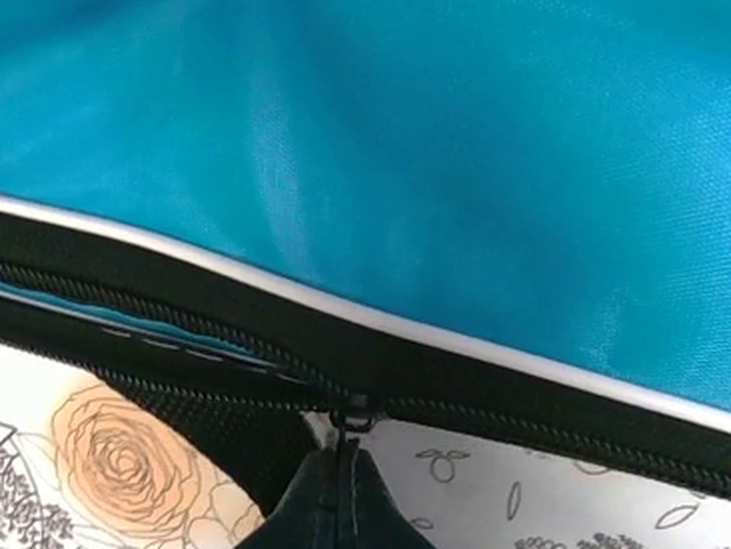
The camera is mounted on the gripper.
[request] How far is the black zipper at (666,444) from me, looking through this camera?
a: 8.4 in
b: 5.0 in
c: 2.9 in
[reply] b: 5.0 in
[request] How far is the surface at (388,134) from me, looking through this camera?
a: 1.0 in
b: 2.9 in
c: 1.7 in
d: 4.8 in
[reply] d: 4.8 in
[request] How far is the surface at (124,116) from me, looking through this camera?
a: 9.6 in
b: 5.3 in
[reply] b: 5.3 in
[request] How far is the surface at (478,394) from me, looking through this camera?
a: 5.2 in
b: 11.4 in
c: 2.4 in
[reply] a: 5.2 in
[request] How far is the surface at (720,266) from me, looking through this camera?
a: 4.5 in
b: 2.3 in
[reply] a: 4.5 in
